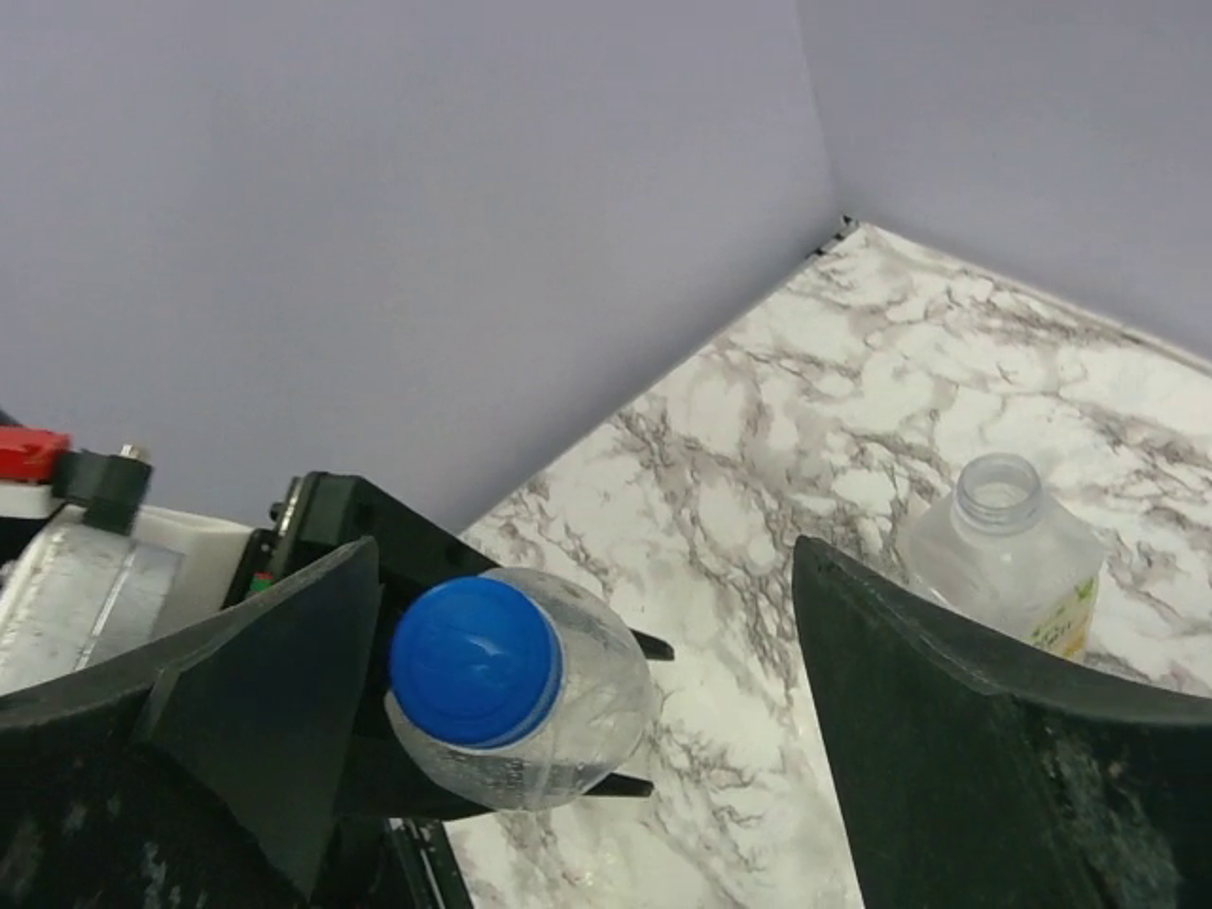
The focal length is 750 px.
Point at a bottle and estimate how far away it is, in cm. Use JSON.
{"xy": [519, 699], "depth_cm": 13.4}
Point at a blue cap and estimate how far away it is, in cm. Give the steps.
Position in the image: (478, 663)
Endpoints: (391, 662), (561, 662)
Size in pixels = 561 − 391 = 170 px
Actual size ≈ 3.1 cm
Depth = focal length × actual size ÷ size in pixels = 750 × 3.1 ÷ 170 = 13.7 cm
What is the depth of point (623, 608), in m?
0.665
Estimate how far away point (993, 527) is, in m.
0.355
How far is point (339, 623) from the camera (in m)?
0.126
